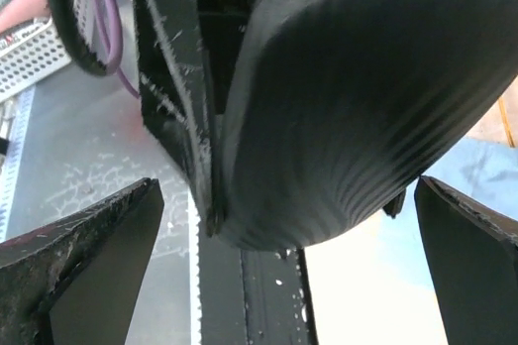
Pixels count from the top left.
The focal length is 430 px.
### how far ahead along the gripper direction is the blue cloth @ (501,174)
Looks like 122 mm.

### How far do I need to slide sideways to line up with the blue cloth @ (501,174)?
It comes to 177 mm to the right.

